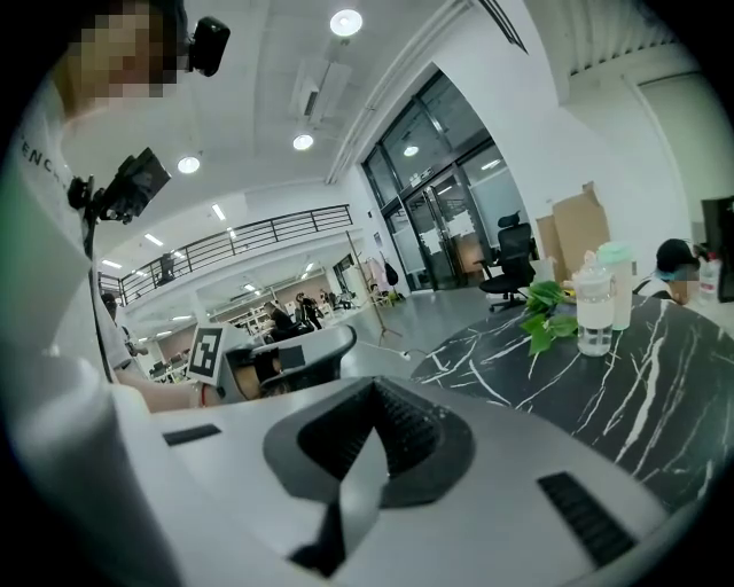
Query: Guess how far the surface at (x=478, y=158) is from the lens. I need it in m. Tell me briefly.
Result: From the lens, the surface at (x=478, y=158) is about 2.4 m away.
Query: Guess how far the surface at (x=224, y=305) is from the lens. I need it in m. Tell me briefly.
Result: From the lens, the surface at (x=224, y=305) is about 4.3 m away.
Query: Guess how far the surface at (x=248, y=195) is from the lens. I need it in m. Tell me briefly.
Result: From the lens, the surface at (x=248, y=195) is about 4.1 m away.
Query: Guess how far the surface at (x=281, y=218) is from the lens. I need it in m. Tell me briefly.
Result: From the lens, the surface at (x=281, y=218) is about 4.5 m away.
Query: Guess how far the surface at (x=373, y=219) is from the lens. I need it in m. Tell me briefly.
Result: From the lens, the surface at (x=373, y=219) is about 4.8 m away.
